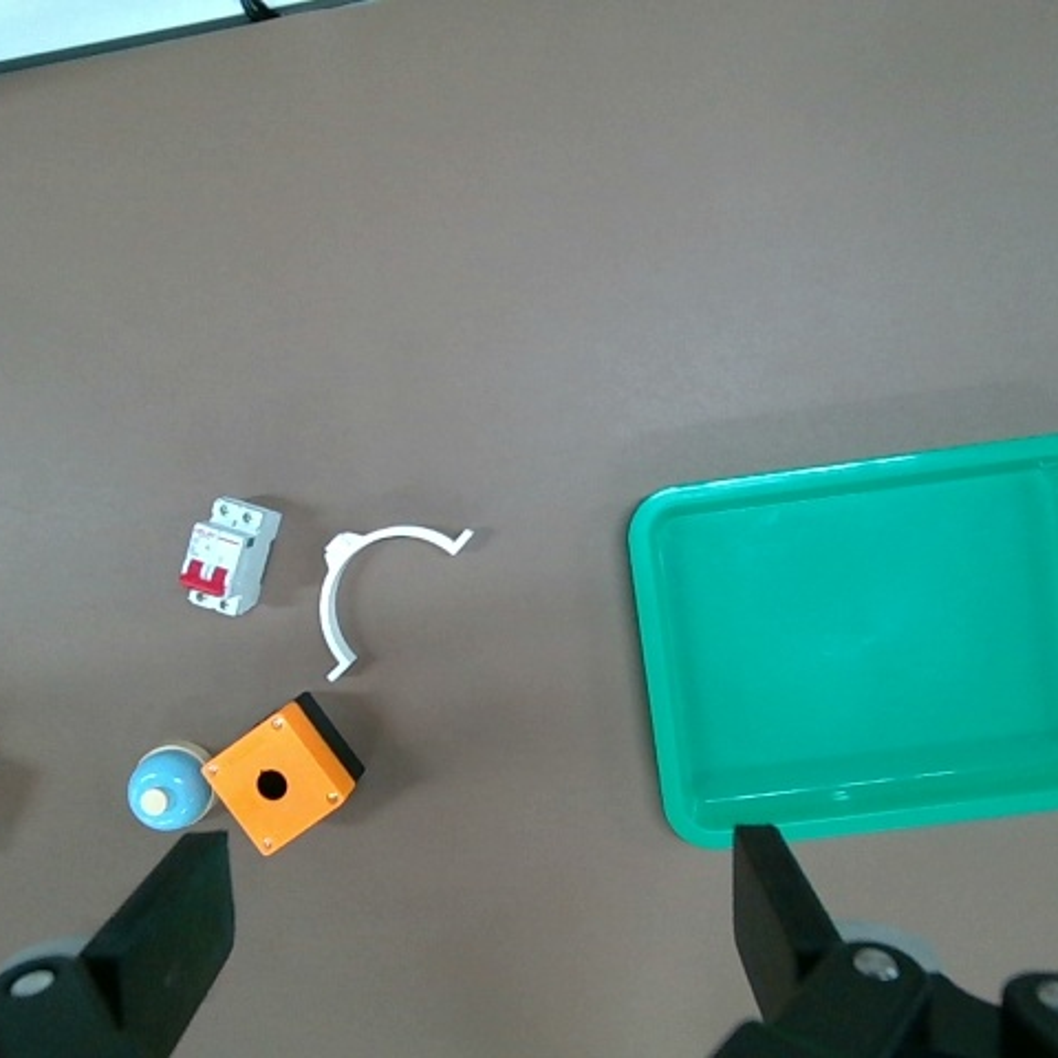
If a lidar swept both from the same distance, which of the green tray @ x=882, y=640 or the orange box @ x=292, y=772 would it hit with fewer beams? Answer in JSON.
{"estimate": "the orange box"}
If an object at the centre and the green tray @ x=882, y=640 were listed from right to left, would the green tray @ x=882, y=640 be listed after or before the centre object? Answer in JSON.
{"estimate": "before"}
If this photo were rotated a quarter turn anticlockwise, which part would the orange box @ x=292, y=772 end up in, top or bottom? Answer in JSON.
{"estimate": "bottom"}
Along a one-metre shelf, which could you line up fewer of, end to end: the green tray @ x=882, y=640 or the orange box @ x=292, y=772? Answer in JSON.
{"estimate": "the green tray"}
